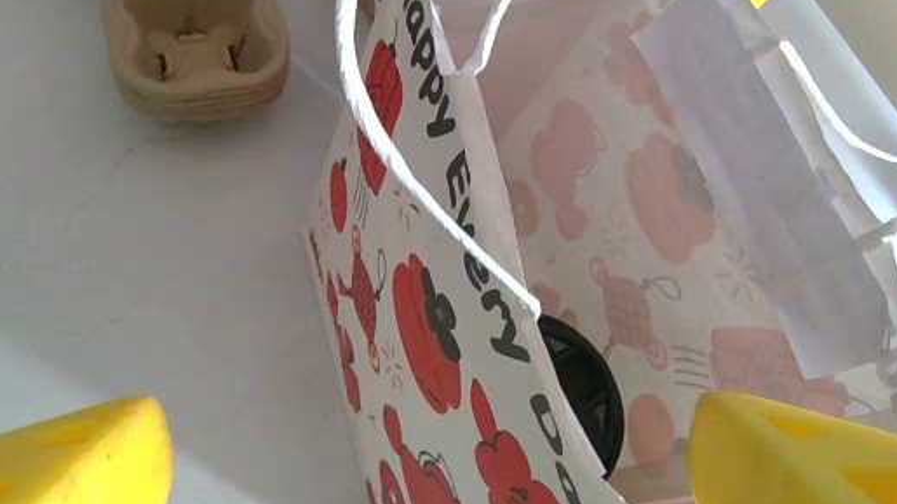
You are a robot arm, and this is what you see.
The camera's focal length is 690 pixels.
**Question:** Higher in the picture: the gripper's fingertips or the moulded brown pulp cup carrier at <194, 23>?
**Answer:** the moulded brown pulp cup carrier at <194, 23>

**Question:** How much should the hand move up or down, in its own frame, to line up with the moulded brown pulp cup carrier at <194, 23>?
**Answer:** down by 0.034 m

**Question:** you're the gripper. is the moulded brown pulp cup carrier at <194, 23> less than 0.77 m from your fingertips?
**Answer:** yes

